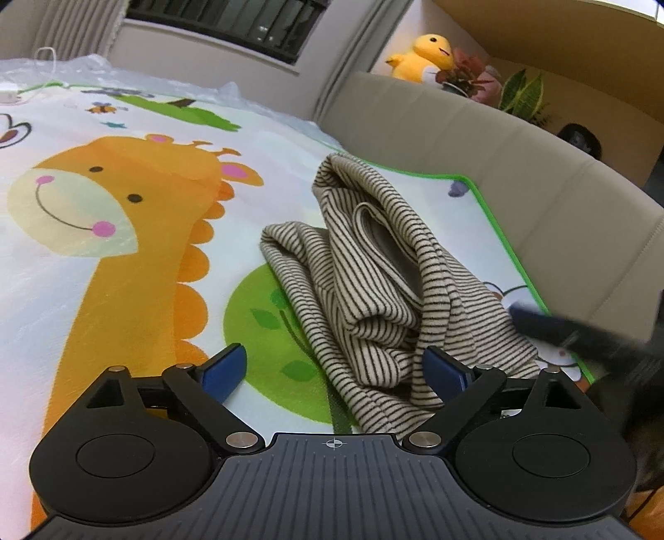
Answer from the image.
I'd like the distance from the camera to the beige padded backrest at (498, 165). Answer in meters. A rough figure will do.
It's 0.54m away.
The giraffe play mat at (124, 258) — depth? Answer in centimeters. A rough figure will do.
Maybe 16cm.
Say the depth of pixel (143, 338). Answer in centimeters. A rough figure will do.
The camera is 12cm from pixel (143, 338).
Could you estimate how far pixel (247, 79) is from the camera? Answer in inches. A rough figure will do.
Its depth is about 64in.
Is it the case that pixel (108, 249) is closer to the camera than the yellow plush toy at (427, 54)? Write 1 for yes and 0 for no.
1
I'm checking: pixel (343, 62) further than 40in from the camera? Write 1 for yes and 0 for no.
1
